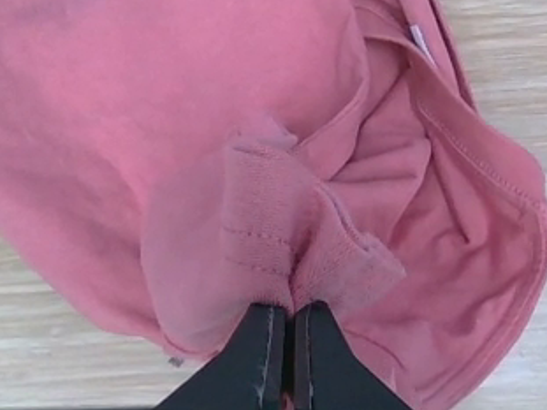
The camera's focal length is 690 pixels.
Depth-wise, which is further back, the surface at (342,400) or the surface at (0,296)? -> the surface at (0,296)
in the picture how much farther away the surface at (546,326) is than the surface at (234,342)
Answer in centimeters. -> 21.9 centimeters
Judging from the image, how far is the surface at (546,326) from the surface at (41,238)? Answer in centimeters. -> 25.0 centimeters
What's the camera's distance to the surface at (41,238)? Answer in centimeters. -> 33.3 centimeters
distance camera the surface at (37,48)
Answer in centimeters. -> 34.8 centimeters
